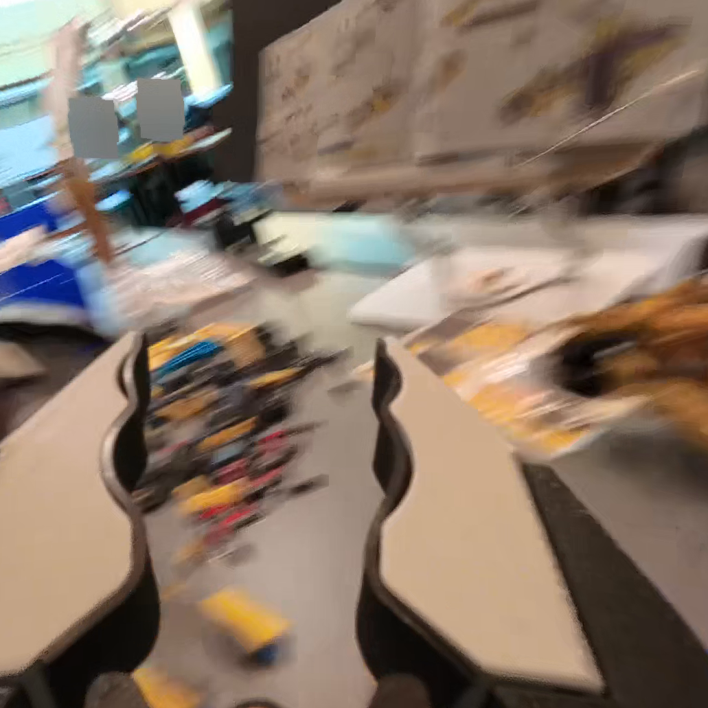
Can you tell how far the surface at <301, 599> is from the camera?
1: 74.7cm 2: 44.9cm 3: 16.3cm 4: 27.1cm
4: 27.1cm
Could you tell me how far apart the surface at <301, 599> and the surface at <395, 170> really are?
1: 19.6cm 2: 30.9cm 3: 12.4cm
2: 30.9cm
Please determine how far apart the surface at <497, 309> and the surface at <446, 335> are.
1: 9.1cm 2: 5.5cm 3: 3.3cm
2: 5.5cm
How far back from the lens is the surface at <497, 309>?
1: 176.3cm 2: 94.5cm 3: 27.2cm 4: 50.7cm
4: 50.7cm
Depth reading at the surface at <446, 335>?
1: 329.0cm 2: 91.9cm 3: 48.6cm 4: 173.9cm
3: 48.6cm
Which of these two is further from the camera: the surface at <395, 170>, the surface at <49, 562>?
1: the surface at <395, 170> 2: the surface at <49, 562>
1: the surface at <395, 170>
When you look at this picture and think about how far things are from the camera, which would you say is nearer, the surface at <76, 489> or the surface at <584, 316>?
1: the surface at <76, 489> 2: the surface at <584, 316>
1: the surface at <76, 489>
